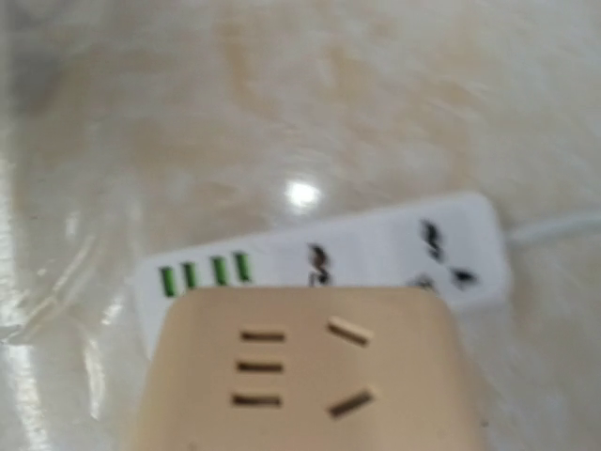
- Give the depth of point 264,148 relative to the camera.
- 23.2 centimeters from the camera.
- Estimate the distance that separates point 439,360 and point 462,135.
- Around 18.6 centimeters.
- Any idea how far point 264,148 is from point 62,317?
- Straight line: 12.9 centimeters.
- Kindly provide the distance between point 538,52 and point 448,273.
- Looks like 14.8 centimeters.
